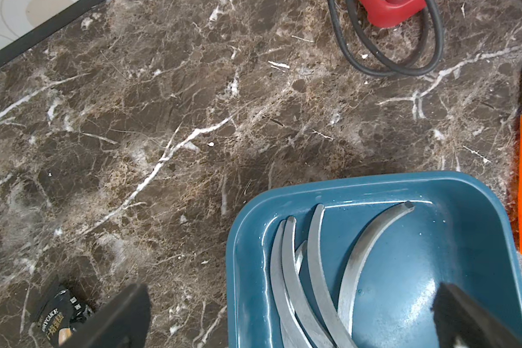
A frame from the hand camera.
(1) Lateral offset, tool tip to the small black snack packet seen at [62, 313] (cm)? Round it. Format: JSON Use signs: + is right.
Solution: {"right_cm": -23}
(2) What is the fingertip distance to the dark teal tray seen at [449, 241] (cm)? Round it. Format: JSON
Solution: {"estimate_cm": 28}
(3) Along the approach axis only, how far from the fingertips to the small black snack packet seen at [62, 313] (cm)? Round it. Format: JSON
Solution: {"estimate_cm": 12}
